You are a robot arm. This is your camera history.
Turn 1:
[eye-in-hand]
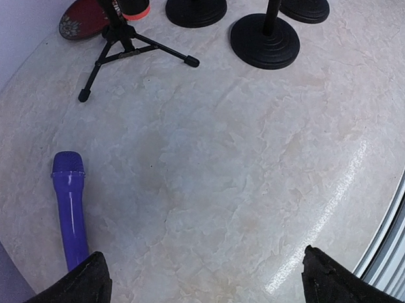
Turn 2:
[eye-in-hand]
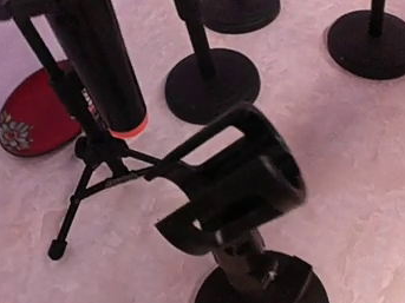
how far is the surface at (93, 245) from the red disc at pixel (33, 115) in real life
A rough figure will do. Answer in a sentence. It comes to 216 mm.
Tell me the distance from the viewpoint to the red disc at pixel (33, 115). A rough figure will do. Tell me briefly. Maybe 514 mm.
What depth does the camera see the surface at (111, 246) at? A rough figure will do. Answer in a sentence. It's roughly 391 mm from the lens.
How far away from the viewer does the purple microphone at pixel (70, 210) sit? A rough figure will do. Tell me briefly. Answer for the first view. About 257 mm from the camera.
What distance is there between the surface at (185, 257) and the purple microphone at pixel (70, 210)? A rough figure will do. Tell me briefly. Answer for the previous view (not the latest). Somewhere around 158 mm.
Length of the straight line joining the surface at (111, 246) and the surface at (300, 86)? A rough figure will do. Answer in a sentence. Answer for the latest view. The distance is about 266 mm.
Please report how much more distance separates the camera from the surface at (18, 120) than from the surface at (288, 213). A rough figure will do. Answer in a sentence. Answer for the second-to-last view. The surface at (18, 120) is 62 mm farther back.
